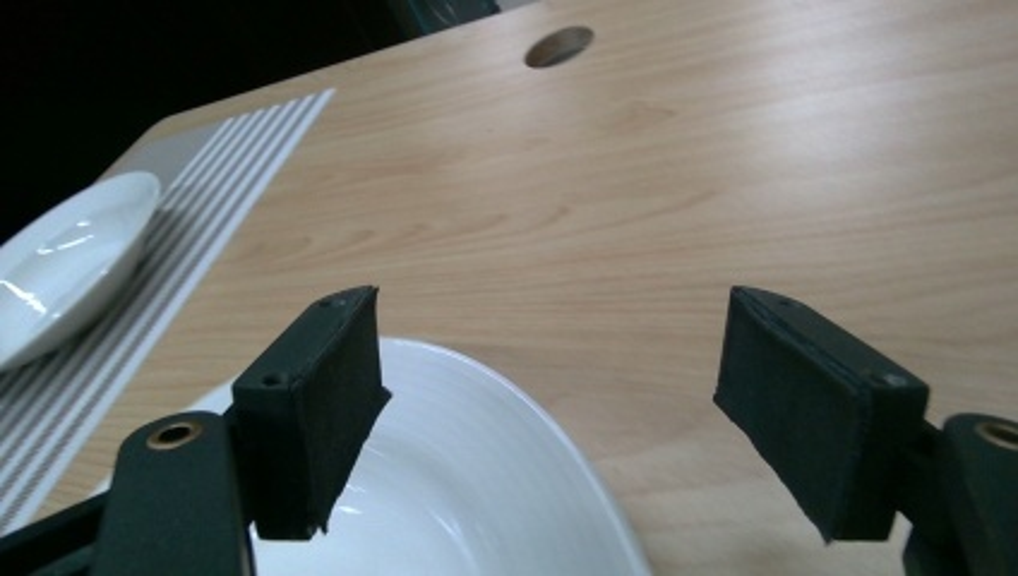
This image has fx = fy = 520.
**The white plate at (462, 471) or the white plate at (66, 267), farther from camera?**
The white plate at (66, 267)

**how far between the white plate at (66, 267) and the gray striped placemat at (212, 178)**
135 millimeters

